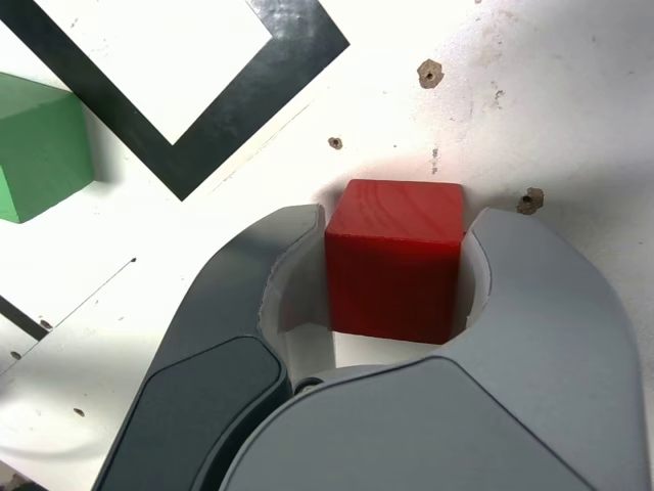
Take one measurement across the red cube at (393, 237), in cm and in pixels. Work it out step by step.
Physical size ≈ 5.4 cm
Opposite edges: (383, 337), (400, 181)
Apparent size = √((400 - 383)² + (337 - 181)²) = 157 px
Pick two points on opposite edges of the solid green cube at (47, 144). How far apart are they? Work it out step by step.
Physical size ≈ 4.8 cm
Opposite edges: (47, 86), (47, 209)
Apparent size = 209 - 86 = 123 px
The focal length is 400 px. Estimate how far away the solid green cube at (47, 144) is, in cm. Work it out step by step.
Depth = focal length · physical size / apparent size = 400 · 4.8 / 123 = 15.6 cm
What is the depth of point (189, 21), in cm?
13.3
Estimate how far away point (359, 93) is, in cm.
13.2
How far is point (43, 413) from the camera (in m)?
0.343
